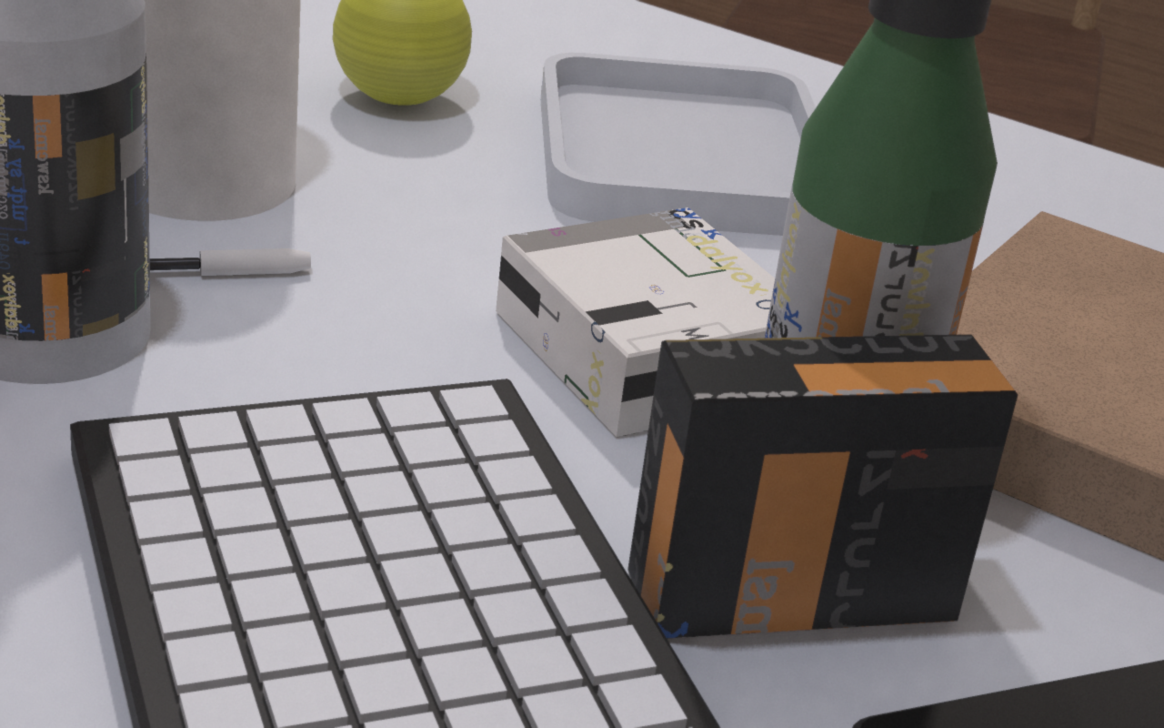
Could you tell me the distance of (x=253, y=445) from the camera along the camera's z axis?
20.02 inches

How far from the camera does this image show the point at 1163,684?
0.470 metres

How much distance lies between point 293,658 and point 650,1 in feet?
10.618

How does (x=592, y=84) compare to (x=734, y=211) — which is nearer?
(x=734, y=211)

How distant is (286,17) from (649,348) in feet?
0.620

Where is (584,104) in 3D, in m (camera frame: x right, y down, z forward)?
(0.001, -0.109, 0.772)

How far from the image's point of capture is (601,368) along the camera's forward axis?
55.7 centimetres

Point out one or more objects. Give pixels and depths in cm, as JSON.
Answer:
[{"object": "plug", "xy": [239, 262], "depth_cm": 61.4}, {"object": "tray", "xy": [671, 139], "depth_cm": 74.9}]

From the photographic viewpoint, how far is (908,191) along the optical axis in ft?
1.524

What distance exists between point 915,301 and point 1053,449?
86 mm

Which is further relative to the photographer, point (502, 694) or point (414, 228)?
point (414, 228)

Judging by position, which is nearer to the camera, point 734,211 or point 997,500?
point 997,500

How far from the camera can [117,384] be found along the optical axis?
55.4 cm

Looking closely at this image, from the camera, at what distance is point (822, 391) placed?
0.448m

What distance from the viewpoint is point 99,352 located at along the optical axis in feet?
1.815

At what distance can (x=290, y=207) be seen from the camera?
667 millimetres

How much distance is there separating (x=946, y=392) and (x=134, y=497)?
0.691 ft

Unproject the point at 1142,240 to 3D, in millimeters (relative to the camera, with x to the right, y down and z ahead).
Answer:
(221, -49, 721)
